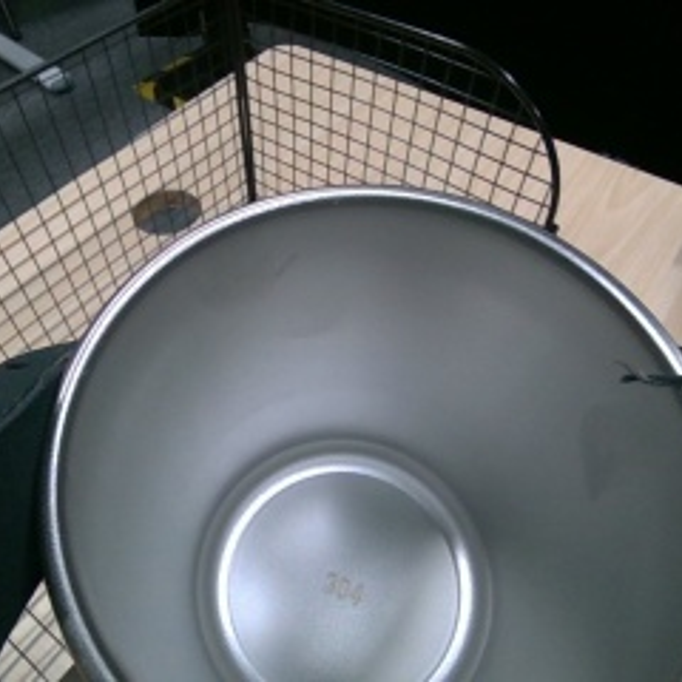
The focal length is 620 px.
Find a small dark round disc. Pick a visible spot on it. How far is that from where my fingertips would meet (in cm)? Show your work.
Where the fingertips would meet: pixel (371, 382), depth ≈ 11.4 cm
Small dark round disc: pixel (169, 214), depth ≈ 45.2 cm
Forward = object depth − fingertip depth = 45.2 − 11.4 = 33.8 cm
Right of the fingertips ≈ -11.9 cm
Down from the fingertips ≈ -10.1 cm
Straight-line distance = √(forward² + right² + down²) = √(33.8² + (-11.9)² + (-10.1)²) = 37.2 cm
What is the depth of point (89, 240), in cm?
43.0
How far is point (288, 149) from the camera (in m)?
0.497
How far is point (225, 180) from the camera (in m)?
0.476
